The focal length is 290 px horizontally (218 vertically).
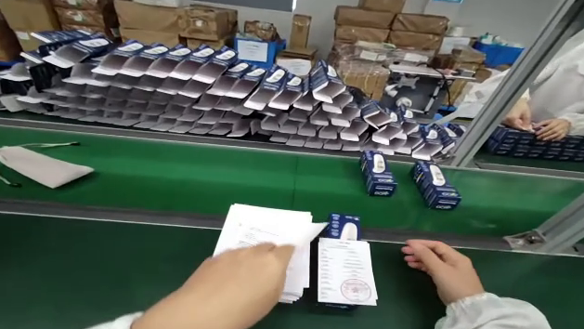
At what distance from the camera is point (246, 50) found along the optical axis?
322.8 centimetres

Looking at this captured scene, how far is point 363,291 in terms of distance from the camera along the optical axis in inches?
12.22

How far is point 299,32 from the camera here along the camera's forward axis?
3.44 meters

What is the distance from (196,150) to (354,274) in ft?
1.67

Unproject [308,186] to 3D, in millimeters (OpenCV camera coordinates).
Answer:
(36, 63, 612)

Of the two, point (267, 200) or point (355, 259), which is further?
point (267, 200)

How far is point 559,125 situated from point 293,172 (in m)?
0.80

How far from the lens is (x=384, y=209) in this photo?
1.816 ft

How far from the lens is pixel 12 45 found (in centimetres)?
350.9

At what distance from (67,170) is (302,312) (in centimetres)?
53.3

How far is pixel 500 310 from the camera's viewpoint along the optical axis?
0.27m

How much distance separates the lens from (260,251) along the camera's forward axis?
233 millimetres

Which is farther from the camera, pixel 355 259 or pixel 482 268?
pixel 482 268

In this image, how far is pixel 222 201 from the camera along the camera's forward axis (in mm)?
543

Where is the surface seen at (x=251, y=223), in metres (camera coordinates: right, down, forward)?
(-0.050, 0.099, 0.359)

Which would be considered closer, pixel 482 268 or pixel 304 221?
pixel 304 221

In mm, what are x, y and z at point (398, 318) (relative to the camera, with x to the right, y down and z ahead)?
(132, 255, 329)

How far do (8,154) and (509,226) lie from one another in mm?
968

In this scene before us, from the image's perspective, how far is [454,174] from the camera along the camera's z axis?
767 millimetres

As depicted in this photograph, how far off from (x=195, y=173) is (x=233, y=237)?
1.041 feet

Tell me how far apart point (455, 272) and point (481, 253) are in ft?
0.68
